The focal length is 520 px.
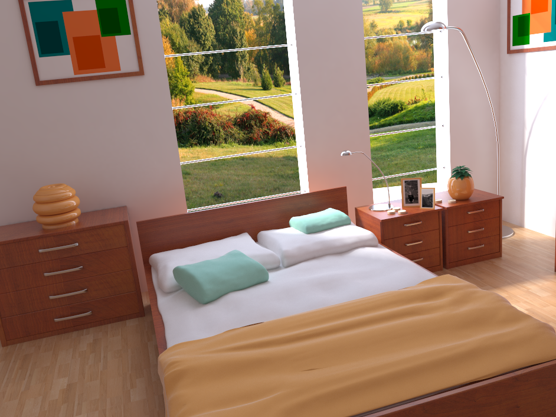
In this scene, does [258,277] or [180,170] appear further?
[180,170]

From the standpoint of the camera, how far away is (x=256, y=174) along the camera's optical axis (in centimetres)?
585

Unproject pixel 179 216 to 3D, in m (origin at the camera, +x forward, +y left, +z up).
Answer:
(3.32, 0.63, -0.05)

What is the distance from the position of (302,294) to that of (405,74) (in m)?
3.93

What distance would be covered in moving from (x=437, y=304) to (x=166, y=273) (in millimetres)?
1408

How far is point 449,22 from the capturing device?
12.7 ft

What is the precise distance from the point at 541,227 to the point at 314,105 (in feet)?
6.39

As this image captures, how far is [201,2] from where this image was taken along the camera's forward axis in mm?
5309

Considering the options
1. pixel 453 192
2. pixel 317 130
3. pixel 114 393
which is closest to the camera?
pixel 114 393

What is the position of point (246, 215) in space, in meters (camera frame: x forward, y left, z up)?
(3.45, 0.21, -0.04)

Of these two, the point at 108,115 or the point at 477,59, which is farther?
the point at 477,59

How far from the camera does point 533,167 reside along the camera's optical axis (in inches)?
155

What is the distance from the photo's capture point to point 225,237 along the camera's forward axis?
3444mm

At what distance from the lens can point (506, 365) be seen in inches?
71.6

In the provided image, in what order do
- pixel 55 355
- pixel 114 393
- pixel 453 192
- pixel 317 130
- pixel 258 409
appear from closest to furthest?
pixel 258 409, pixel 114 393, pixel 55 355, pixel 453 192, pixel 317 130

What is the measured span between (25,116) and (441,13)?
300 centimetres

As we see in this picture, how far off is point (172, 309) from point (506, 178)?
2985mm

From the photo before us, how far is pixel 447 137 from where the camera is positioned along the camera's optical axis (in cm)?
411

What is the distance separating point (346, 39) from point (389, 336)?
7.68ft

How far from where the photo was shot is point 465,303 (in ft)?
7.33

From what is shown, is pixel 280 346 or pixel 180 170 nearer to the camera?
pixel 280 346

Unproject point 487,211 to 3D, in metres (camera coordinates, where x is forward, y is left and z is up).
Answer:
(3.48, -1.39, -0.02)

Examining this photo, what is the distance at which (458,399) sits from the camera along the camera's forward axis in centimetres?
173
